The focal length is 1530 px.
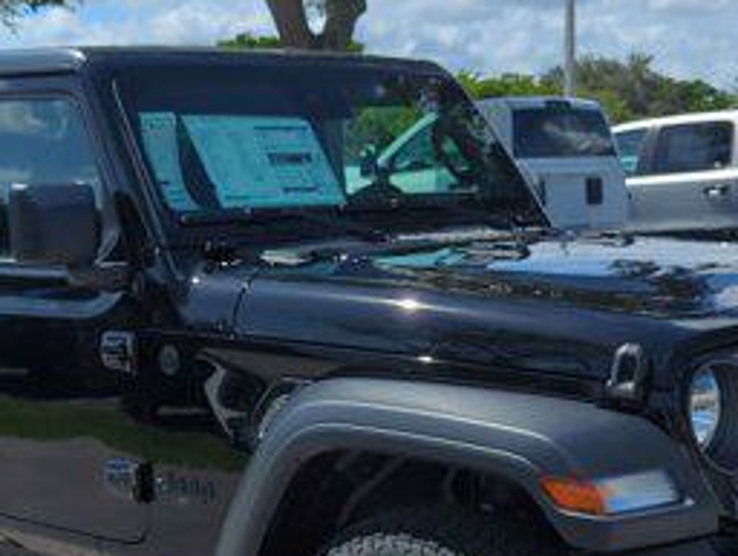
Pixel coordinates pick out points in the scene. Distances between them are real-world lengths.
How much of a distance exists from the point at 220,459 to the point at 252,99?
117 centimetres

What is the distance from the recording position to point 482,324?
3.27 m

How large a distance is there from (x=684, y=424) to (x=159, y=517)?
4.78 ft

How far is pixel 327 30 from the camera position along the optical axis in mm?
11133

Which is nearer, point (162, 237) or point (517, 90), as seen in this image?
point (162, 237)

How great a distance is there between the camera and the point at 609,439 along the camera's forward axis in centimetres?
301

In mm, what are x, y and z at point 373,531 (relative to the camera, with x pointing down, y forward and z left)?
(561, 3357, -10)

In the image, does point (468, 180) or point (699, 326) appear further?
point (468, 180)

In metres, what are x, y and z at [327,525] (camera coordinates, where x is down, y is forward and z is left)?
(0.60, 3.69, 0.10)

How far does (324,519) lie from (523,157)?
1001 centimetres

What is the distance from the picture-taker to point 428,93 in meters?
4.98

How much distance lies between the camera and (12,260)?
4.32 m

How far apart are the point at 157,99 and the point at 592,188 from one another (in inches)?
385

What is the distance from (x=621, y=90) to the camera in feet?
224

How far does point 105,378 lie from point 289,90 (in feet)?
3.53

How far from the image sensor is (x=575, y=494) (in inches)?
116

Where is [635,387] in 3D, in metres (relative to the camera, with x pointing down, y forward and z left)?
(0.22, 3.05, -0.53)

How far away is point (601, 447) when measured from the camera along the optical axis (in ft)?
9.80

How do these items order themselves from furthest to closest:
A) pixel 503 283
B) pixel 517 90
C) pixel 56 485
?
1. pixel 517 90
2. pixel 56 485
3. pixel 503 283

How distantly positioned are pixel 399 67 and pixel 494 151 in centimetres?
42

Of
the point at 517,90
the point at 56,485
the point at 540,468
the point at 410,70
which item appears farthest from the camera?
the point at 517,90

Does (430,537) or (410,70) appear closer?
(430,537)

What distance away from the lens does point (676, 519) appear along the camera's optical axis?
2998 millimetres
